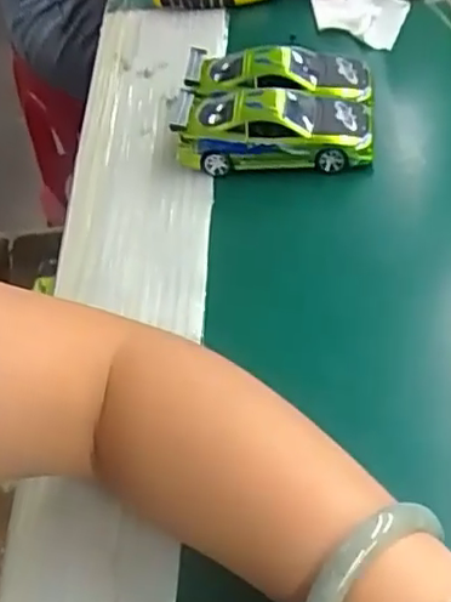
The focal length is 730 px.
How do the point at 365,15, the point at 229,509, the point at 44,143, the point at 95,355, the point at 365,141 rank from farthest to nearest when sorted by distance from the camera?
the point at 44,143 → the point at 365,15 → the point at 365,141 → the point at 95,355 → the point at 229,509

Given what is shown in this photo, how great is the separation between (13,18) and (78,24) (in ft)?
0.486

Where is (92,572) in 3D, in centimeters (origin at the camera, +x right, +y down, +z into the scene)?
(-5.8, 11.9, 32.1)

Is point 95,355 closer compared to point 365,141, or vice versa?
point 95,355

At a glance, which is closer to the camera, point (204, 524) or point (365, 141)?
point (204, 524)

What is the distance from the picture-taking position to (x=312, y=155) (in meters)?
0.477

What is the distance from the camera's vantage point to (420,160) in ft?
1.585

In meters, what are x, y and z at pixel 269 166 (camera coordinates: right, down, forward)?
(0.031, -0.088, 0.493)

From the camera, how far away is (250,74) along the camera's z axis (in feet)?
1.709

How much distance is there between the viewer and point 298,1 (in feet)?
2.148

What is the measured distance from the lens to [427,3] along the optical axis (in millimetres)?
617

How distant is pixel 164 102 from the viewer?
1.848 ft

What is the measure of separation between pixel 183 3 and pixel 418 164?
1.003 ft

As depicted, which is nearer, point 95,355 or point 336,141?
point 95,355

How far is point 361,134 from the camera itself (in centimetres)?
47.2

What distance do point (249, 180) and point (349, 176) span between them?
68 mm

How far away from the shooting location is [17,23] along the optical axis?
115.4 cm

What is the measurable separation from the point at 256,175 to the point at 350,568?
31.9 centimetres

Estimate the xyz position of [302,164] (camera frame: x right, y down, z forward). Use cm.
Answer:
(5.2, -8.9, 48.5)

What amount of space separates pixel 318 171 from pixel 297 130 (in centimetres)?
3.1

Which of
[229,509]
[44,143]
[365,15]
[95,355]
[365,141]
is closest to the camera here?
[229,509]

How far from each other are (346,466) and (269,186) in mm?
266

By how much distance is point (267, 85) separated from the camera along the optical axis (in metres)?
0.505
